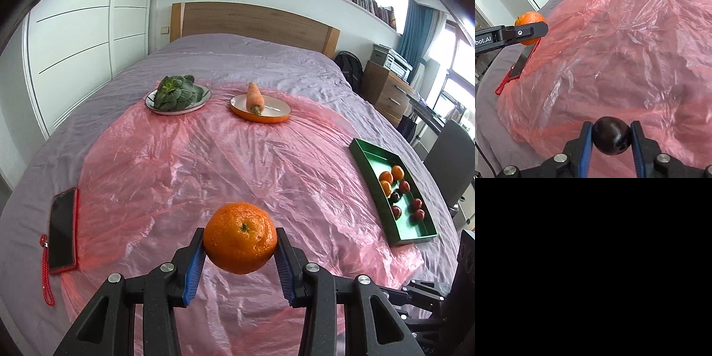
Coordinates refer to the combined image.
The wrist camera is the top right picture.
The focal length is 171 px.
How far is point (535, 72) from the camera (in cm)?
35.4
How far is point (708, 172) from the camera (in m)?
0.062
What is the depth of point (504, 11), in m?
1.317
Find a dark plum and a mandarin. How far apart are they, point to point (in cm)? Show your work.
Dark plum: pixel (612, 139), depth ~ 10.2 cm
Mandarin: pixel (528, 19), depth ~ 18.0 cm
Gap in the image plane ~ 15.0 cm
Depth gap = 18.0 - 10.2 = 7.8 cm
Straight-line distance = sqrt(gap in the image plane**2 + depth gap**2) = sqrt(15.0**2 + 7.8**2) = 16.9 cm
